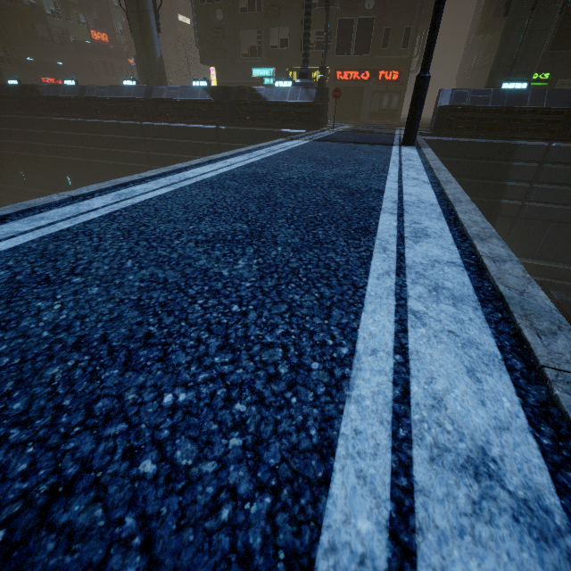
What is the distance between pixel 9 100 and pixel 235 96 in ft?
66.3

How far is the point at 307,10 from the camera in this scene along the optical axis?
49.8ft

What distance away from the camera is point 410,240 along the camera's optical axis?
103 inches

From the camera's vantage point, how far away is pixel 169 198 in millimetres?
3588

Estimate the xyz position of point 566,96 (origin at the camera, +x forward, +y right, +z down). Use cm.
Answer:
(1330, 1311, -879)

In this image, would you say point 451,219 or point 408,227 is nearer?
point 408,227

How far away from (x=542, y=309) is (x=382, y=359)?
45.3 inches

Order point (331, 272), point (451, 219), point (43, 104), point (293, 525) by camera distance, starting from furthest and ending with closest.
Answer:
point (43, 104) > point (451, 219) > point (331, 272) > point (293, 525)

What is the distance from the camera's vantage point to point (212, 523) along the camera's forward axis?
2.68ft

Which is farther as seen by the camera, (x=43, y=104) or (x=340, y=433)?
(x=43, y=104)

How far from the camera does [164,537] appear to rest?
2.59 ft

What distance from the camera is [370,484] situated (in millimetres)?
914

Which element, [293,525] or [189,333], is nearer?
[293,525]

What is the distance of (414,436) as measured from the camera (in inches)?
41.3

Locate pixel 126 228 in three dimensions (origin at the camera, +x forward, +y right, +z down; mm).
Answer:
(2697, -1505, -535)

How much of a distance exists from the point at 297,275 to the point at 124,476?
144 centimetres

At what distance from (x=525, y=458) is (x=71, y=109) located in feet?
98.8

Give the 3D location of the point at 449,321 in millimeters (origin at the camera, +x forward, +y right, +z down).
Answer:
(1627, 933, 206)

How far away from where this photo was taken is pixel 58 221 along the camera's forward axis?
111 inches

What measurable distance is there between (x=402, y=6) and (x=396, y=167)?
24205 mm

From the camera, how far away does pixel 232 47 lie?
81.6ft

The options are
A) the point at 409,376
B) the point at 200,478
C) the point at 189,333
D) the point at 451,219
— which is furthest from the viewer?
the point at 451,219

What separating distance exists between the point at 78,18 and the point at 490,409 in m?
68.2
